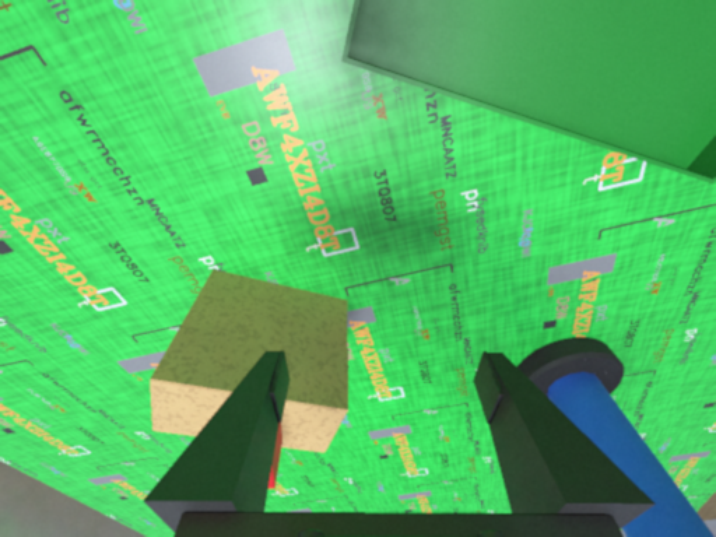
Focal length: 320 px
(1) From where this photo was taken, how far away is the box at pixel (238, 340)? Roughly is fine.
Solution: 7 inches from the camera.
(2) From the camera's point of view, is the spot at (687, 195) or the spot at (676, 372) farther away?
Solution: The spot at (676, 372), it's more distant.
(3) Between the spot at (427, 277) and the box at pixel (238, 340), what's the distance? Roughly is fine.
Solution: Estimated: 5 inches.
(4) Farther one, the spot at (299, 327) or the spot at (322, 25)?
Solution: That's the spot at (299, 327).
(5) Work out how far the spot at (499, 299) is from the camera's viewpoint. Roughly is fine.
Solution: The camera is 10 inches from the spot at (499, 299).
